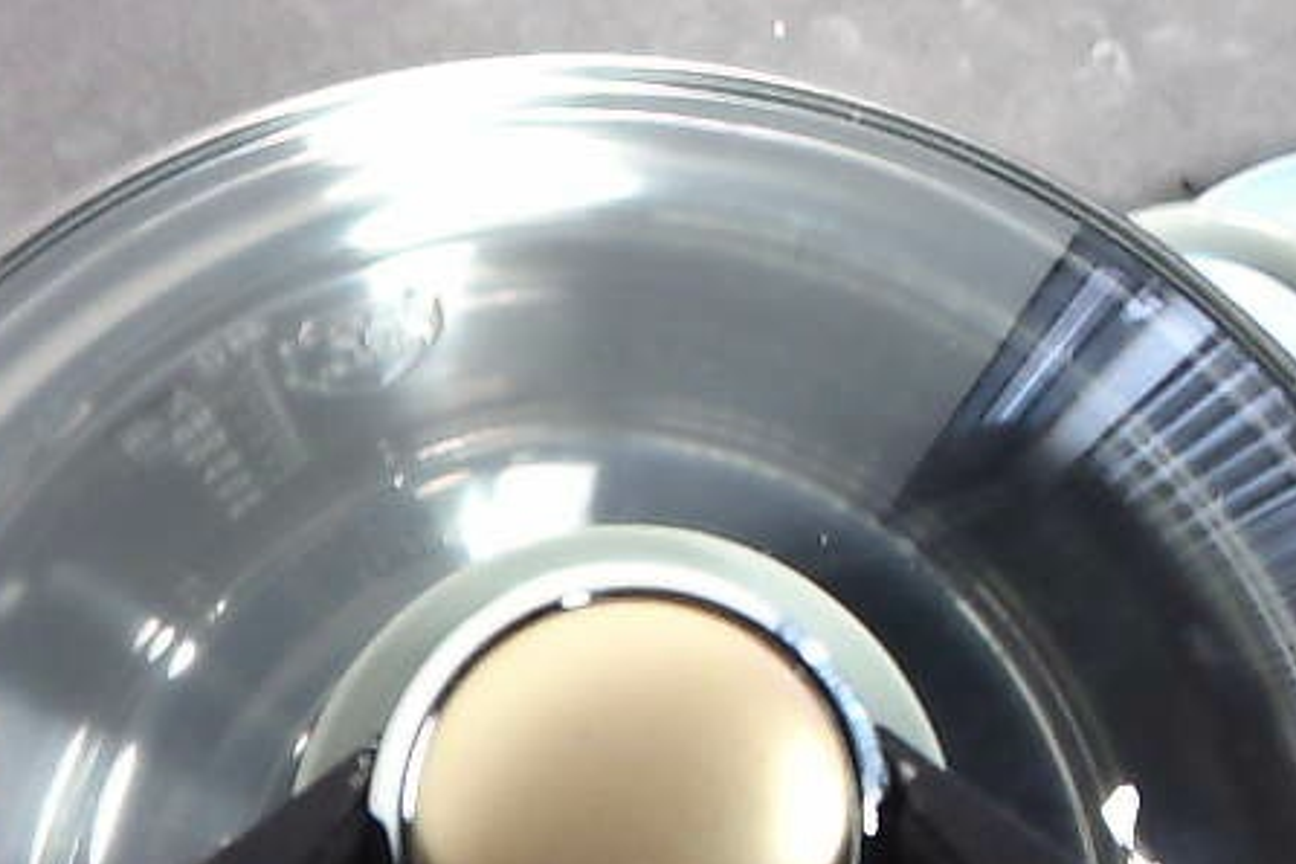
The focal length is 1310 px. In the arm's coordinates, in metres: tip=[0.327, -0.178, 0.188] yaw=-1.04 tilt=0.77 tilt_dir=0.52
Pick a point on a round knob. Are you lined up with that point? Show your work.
Round knob: pixel (639, 819)
Spot straight below the gripper: (629, 775)
Error right in the image ≈ 0.001 m
Error up in the image ≈ -0.010 m
Image right, in the arm's axes = (cos(yaw), sin(yaw)) = (cos(-1.04), sin(-1.04)) = (0.506, -0.862)
Image up, in the arm's axes = (-sin(yaw), cos(yaw)) = (0.862, 0.506)
Move = error right * image right + error up * image up = 0.001 * (0.506, -0.862) + (-0.010) * (0.862, 0.506) = (-0.008, -0.006) m
New position = tip + move = (0.327, -0.178) + (-0.008, -0.006) = (0.319, -0.184) m
Distance to move = sqrt((-0.008)^2 + (-0.006)^2) = 0.010 m
Lined up (within 0.02 m)? 0.010 < 0.02, so yes
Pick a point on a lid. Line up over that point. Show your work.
Lid: pixel (439, 340)
Spot straight below the gripper: (629, 775)
Error right in the image ≈ -0.027 m
Error up in the image ≈ 0.072 m
Image right, in the arm's axes = (cos(yaw), sin(yaw)) = (cos(-1.04), sin(-1.04)) = (0.506, -0.862)
Image up, in the arm's axes = (-sin(yaw), cos(yaw)) = (0.862, 0.506)
Move = error right * image right + error up * image up = -0.027 * (0.506, -0.862) + 0.072 * (0.862, 0.506) = (0.048, 0.060) m
New position = tip + move = (0.327, -0.178) + (0.048, 0.060) = (0.375, -0.118) m
Distance to move = sqrt(0.048^2 + 0.060^2) = 0.077 m
Already lined up (within 0.02 m)? 0.077 >= 0.02, so no
